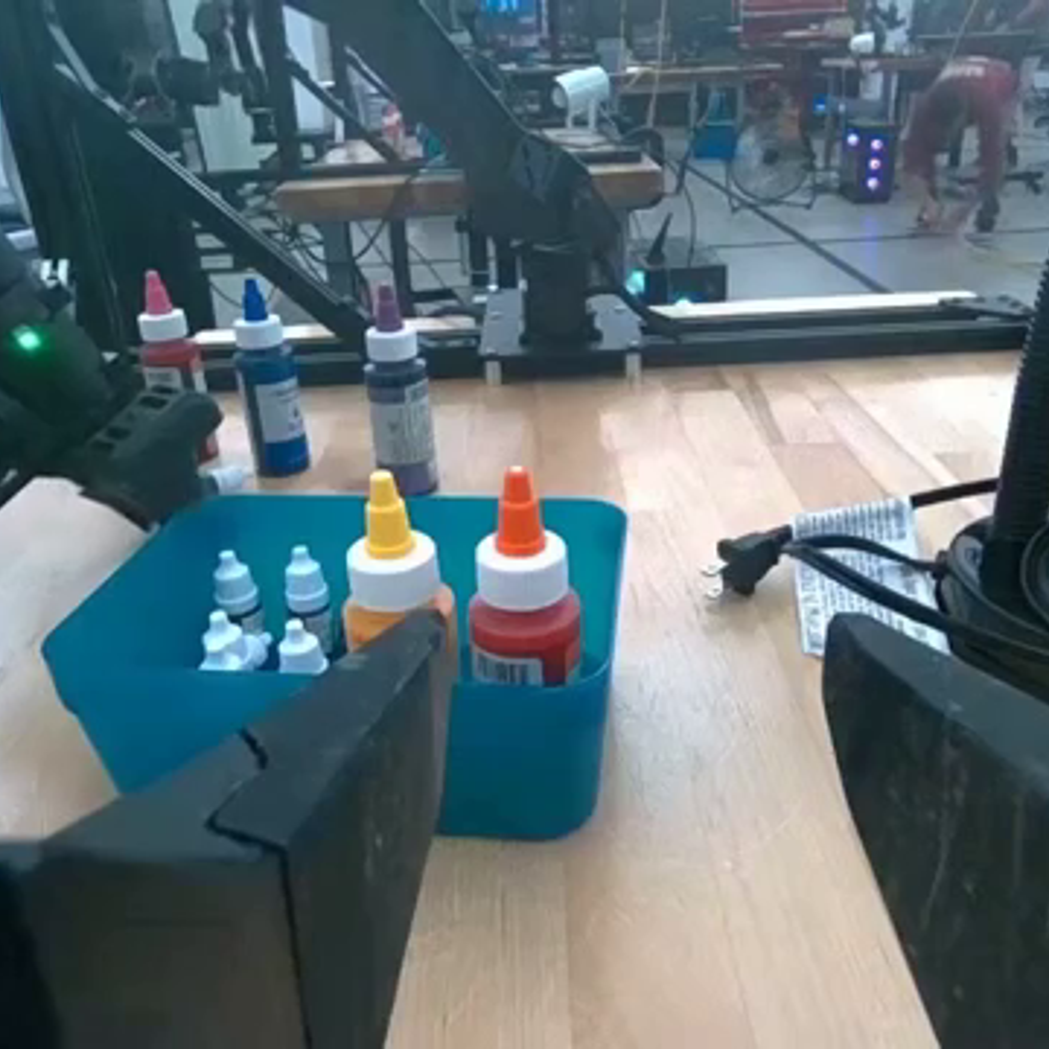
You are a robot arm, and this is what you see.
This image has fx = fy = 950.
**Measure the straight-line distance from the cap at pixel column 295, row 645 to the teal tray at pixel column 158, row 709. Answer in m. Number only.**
0.076

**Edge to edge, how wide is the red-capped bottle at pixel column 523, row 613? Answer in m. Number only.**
0.025

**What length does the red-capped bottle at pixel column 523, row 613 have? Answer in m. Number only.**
0.062

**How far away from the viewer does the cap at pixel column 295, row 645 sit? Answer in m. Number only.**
0.357

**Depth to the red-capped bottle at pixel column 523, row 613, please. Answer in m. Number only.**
0.272

